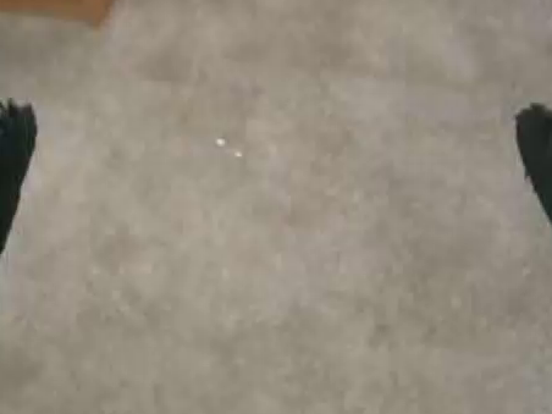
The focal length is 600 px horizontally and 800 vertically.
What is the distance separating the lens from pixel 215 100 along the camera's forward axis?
0.81m

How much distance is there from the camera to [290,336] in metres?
0.62

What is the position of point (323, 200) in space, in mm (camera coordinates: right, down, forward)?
(54, -7, 708)

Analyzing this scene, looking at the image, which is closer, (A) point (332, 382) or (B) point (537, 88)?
(A) point (332, 382)

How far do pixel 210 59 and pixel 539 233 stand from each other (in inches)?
18.13

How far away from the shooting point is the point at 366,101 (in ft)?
2.59

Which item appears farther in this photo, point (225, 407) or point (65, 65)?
point (65, 65)

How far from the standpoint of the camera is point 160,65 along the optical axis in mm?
855

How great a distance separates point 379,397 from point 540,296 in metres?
0.19

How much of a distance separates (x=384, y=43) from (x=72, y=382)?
1.754ft

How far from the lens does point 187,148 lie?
76.4 cm

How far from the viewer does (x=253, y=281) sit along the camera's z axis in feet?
2.15

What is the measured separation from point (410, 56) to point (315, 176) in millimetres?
217

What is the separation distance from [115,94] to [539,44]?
23.29 inches

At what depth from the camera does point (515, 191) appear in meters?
0.70

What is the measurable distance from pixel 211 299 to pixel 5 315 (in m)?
0.23

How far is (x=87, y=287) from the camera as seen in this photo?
0.66 m

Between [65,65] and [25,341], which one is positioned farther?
[65,65]

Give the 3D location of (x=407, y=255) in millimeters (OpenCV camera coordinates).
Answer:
(141, 38, 662)

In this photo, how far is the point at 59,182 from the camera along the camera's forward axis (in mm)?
743

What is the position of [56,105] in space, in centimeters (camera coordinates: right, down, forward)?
(-31.3, -10.9, 82.0)
